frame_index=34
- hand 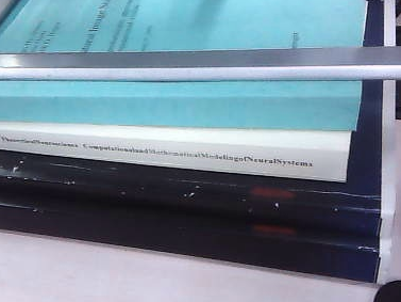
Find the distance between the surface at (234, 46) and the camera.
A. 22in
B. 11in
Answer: B. 11in
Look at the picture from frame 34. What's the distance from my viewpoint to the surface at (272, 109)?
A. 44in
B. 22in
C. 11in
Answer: C. 11in
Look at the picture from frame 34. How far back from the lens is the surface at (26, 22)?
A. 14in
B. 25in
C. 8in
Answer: A. 14in
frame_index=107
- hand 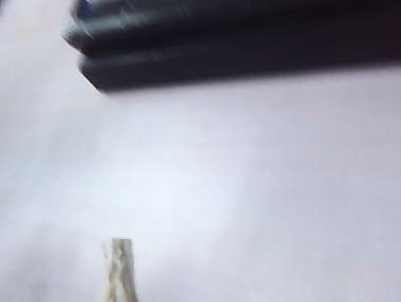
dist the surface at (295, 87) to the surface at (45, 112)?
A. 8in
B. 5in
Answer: A. 8in
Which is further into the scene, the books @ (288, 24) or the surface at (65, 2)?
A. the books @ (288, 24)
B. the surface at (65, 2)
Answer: B. the surface at (65, 2)
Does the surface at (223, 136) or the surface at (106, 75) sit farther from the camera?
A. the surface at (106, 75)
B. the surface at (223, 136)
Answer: A. the surface at (106, 75)
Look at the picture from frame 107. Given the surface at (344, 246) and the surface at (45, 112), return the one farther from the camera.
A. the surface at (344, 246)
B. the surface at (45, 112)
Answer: B. the surface at (45, 112)
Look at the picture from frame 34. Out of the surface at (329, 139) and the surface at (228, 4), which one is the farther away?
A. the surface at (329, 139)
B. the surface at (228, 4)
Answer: B. the surface at (228, 4)
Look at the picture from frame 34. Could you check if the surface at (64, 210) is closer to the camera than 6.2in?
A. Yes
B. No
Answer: B. No
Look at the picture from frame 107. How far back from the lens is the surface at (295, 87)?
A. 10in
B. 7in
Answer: A. 10in
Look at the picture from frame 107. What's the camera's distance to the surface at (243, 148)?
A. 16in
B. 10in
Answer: B. 10in
